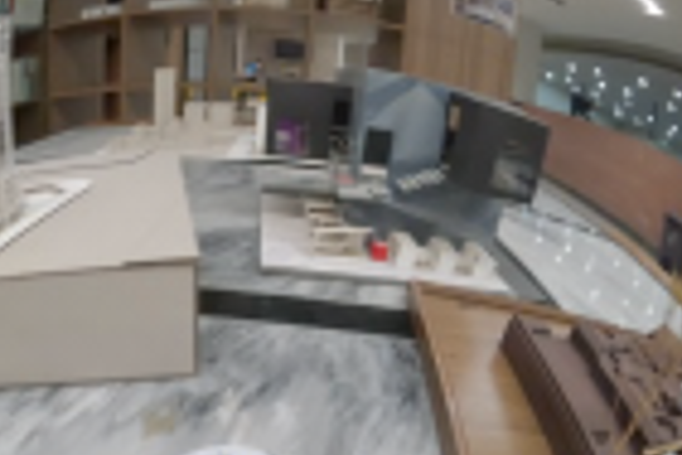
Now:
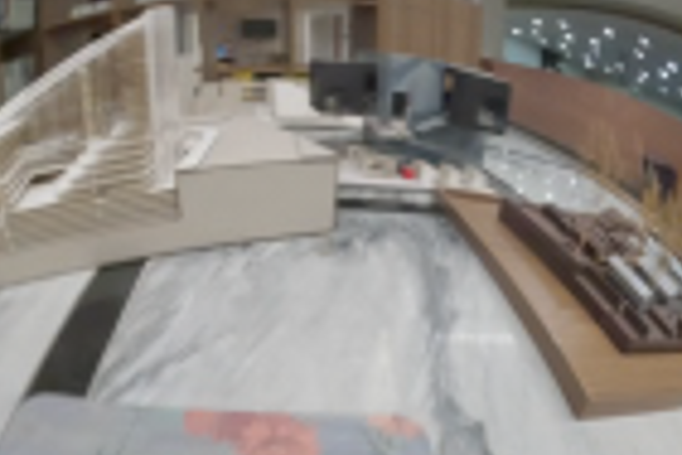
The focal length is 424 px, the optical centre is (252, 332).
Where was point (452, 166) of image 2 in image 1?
[446, 244]
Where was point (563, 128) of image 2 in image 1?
[589, 178]
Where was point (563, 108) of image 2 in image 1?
[591, 158]
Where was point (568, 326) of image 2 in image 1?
out of view
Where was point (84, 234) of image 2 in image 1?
out of view
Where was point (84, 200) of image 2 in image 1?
out of view
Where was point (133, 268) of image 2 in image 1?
out of view
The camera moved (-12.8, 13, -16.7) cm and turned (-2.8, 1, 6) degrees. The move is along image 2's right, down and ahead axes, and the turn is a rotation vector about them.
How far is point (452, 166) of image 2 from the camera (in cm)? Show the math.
In image 1: (446, 244)
Lens distortion: too large to triangulate
Depth by eye: about 61.1 cm
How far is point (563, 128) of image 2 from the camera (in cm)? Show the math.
In image 1: (589, 178)
Lens distortion: too large to triangulate
Depth by eye: about 442.1 cm
